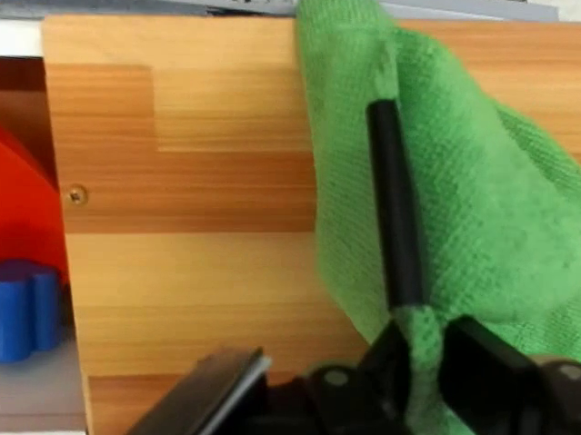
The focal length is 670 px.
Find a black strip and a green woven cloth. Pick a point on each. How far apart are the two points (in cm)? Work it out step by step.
Black strip: pixel (399, 233), depth ≈ 15.9 cm
Green woven cloth: pixel (513, 203), depth ≈ 17.5 cm
Offset across the image ≈ 3.3 cm
Depth offset = 17.5 − 15.9 = 1.6 cm
Straight-line distance = √(offset across the image² + depth offset²) = √(3.3² + 1.6²) = 3.7 cm
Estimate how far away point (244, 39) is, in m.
0.229
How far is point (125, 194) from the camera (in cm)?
24.5
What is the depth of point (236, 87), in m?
0.234
